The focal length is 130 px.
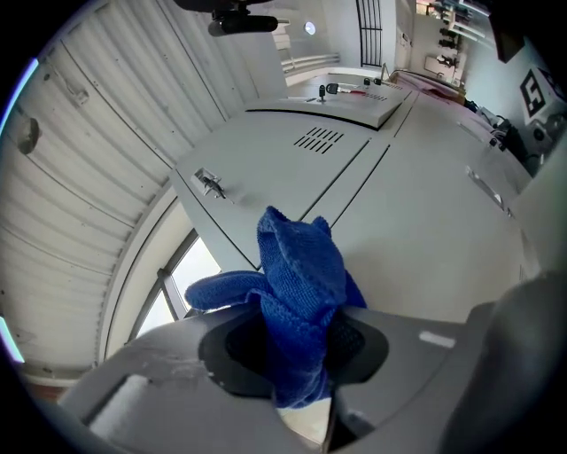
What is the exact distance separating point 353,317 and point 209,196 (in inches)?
9.55

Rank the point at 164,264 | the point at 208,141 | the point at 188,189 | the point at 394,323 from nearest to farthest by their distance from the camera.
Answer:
the point at 394,323, the point at 188,189, the point at 208,141, the point at 164,264

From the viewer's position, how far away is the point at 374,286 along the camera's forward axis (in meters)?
0.102

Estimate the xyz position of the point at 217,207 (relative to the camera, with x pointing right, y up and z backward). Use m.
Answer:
(-0.104, 0.035, -0.188)

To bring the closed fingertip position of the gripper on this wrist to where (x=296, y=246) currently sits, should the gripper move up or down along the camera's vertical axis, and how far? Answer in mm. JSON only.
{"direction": "up", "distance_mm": 44}

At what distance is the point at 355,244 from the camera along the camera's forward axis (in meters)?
0.121

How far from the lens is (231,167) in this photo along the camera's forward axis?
223mm

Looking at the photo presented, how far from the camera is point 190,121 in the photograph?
532 millimetres

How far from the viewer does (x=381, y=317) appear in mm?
58

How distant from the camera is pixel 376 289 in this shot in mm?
100

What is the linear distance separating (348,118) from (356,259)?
0.261 meters

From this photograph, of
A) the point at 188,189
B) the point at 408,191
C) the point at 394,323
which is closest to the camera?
the point at 394,323

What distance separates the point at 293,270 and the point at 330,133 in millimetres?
243

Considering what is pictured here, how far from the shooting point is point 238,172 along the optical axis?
210mm

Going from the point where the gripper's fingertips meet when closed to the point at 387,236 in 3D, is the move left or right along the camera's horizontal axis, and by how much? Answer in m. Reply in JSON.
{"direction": "right", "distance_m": 0.094}

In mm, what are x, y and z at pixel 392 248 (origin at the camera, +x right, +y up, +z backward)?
(104, -18, -109)

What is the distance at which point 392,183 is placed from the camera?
0.445ft

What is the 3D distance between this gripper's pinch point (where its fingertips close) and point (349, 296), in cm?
4.6

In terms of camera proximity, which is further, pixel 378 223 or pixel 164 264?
pixel 164 264

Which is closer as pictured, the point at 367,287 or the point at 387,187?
the point at 367,287

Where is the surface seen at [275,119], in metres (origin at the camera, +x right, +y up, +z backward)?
(-0.025, 0.271, -0.271)

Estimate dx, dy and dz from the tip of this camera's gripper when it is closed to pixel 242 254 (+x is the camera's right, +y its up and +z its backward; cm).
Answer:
(-5.8, 2.6, -3.6)

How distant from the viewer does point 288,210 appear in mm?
154

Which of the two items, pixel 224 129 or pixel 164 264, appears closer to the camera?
pixel 224 129

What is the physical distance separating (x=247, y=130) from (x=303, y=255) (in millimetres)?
347

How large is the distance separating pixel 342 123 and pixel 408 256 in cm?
25.5
